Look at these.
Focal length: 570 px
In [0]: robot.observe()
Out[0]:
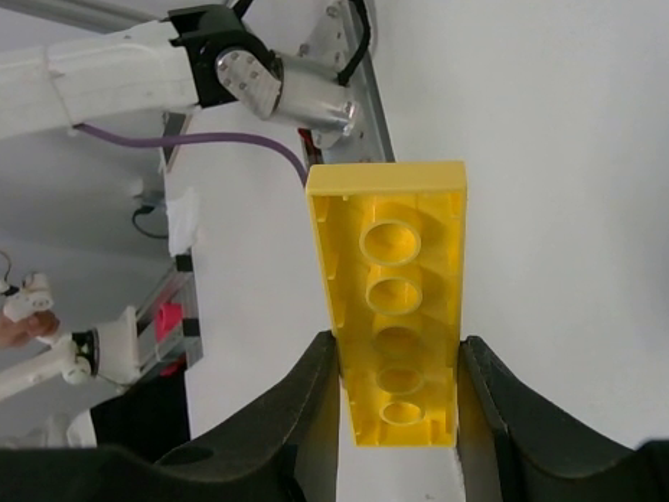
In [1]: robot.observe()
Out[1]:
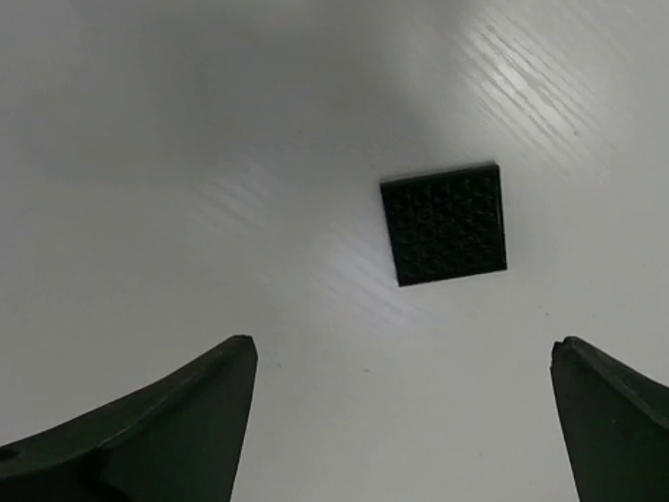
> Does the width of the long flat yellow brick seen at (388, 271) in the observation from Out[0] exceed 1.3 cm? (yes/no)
yes
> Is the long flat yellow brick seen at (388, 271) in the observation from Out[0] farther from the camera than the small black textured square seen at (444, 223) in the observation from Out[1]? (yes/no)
no
